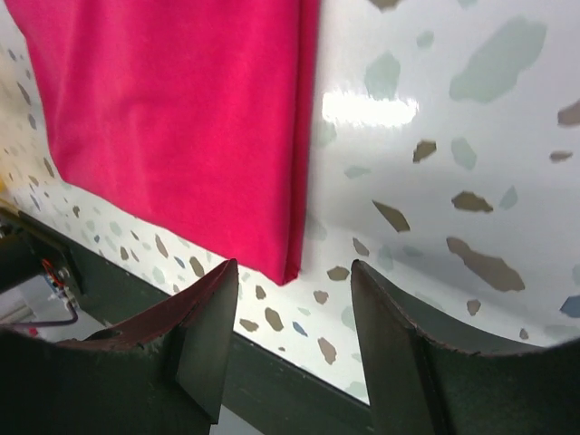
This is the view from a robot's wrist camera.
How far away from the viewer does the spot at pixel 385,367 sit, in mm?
approximately 93 millimetres

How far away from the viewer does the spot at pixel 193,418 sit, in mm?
approximately 86 millimetres

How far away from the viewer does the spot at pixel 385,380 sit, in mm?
approximately 93 millimetres

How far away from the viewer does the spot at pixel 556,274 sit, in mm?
approximately 120 millimetres

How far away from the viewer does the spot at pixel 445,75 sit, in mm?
approximately 112 millimetres

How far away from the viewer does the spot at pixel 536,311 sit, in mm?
approximately 130 millimetres

